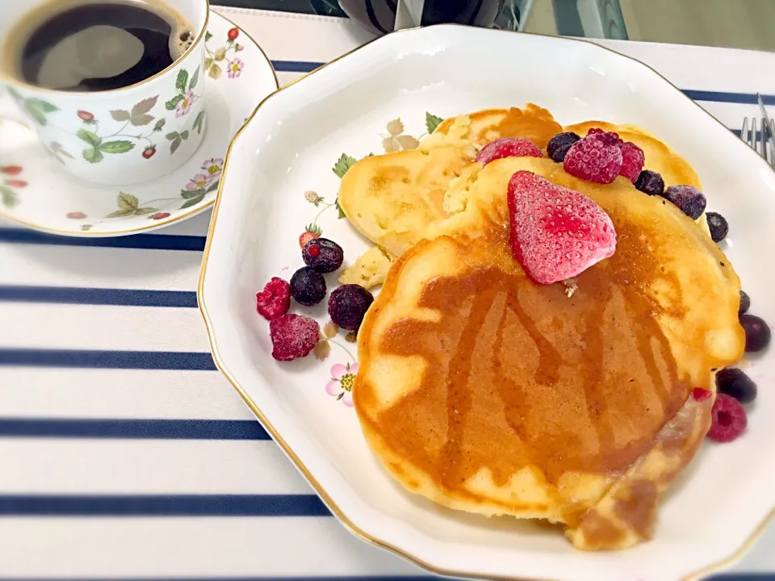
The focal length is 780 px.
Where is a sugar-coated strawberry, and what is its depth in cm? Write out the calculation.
Position in the image: (555, 229)
Endpoints: (508, 186), (595, 263)
Span in pixels = sqrt((595 - 508)^2 + (263 - 186)^2) = 116 px
Real span: about 3.5 cm
Depth = focal length * real span / span in pixels = 780 * 3.5 / 116 = 23.5 cm
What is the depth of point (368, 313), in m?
0.246
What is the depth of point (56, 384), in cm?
24.2
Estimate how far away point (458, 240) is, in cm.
25.0
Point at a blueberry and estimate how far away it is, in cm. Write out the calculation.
Position in the image: (349, 306)
Endpoints: (338, 324), (360, 286)
Span in pixels = sqrt((360 - 338)^2 + (324 - 286)^2) = 44 px
Real span: about 1.4 cm
Depth = focal length * real span / span in pixels = 780 * 1.4 / 44 = 24.8 cm
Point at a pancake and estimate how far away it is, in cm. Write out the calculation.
Position in the image: (547, 364)
Endpoints: (357, 412), (735, 315)
Span in pixels = sqrt((735 - 357)^2 + (412 - 315)^2) = 390 px
Real span: about 11.8 cm
Depth = focal length * real span / span in pixels = 780 * 11.8 / 390 = 23.6 cm
